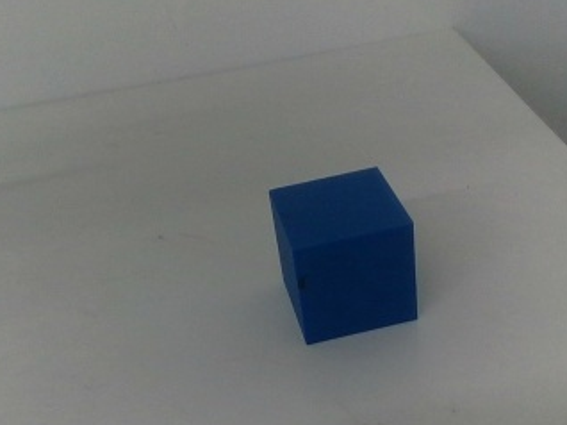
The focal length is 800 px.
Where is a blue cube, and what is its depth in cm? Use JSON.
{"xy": [345, 225], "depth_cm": 32.7}
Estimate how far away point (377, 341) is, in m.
0.344
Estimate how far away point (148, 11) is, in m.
0.595
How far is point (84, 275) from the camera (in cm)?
42.2
